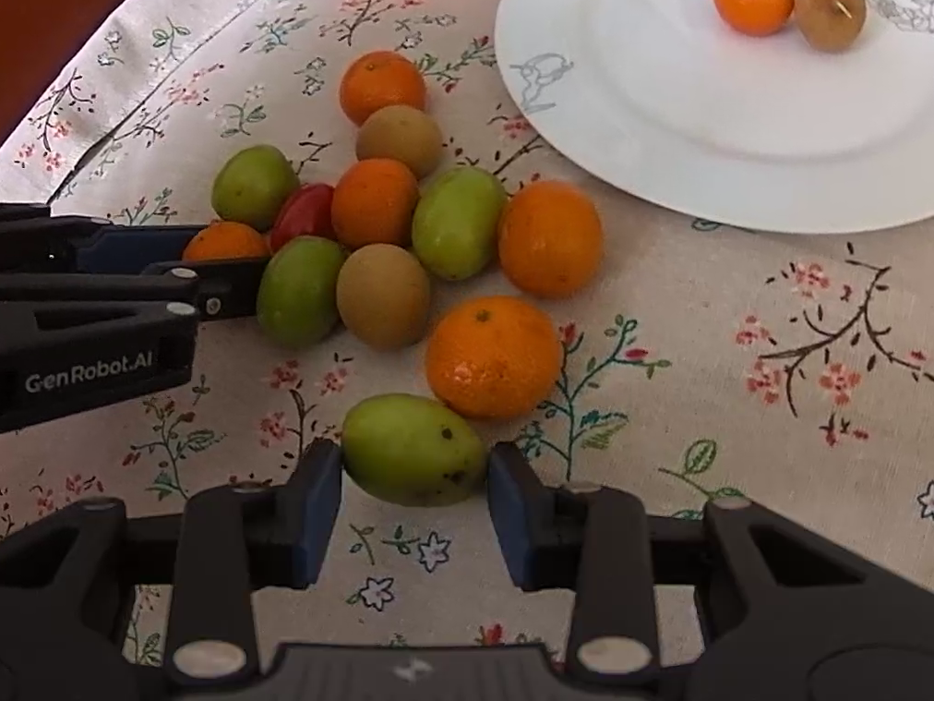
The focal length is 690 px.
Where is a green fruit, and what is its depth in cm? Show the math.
Location: (413, 451)
Edges: (415, 395), (415, 506)
Apparent size = 506 − 395 = 111 px
Real size ≈ 2.4 cm
Distance = focal length × real size ÷ apparent size = 690 × 2.4 ÷ 111 = 14.9 cm
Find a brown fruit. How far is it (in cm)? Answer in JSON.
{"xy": [831, 9], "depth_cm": 18.8}
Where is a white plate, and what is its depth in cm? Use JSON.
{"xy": [651, 138], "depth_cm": 20.1}
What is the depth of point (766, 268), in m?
0.173
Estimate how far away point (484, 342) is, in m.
0.165
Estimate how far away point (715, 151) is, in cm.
19.3
